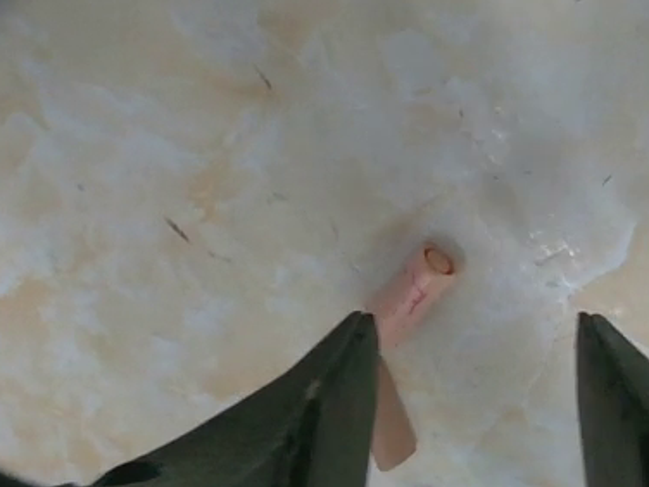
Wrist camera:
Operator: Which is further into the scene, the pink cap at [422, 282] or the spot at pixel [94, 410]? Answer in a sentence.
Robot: For the pink cap at [422, 282] versus the spot at pixel [94, 410], the deeper object is the spot at pixel [94, 410].
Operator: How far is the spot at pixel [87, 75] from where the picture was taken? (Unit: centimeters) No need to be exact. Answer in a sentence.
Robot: The camera is separated from the spot at pixel [87, 75] by 22cm.
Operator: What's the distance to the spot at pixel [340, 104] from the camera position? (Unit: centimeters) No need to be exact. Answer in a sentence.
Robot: The range from the camera to the spot at pixel [340, 104] is 19cm.
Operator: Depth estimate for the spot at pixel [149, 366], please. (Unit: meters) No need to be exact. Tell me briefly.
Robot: The spot at pixel [149, 366] sits 0.25m from the camera.
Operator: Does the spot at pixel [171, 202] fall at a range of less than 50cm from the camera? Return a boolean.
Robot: true
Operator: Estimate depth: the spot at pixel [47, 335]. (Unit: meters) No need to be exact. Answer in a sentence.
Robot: Seen from the camera, the spot at pixel [47, 335] lies at a depth of 0.27m.
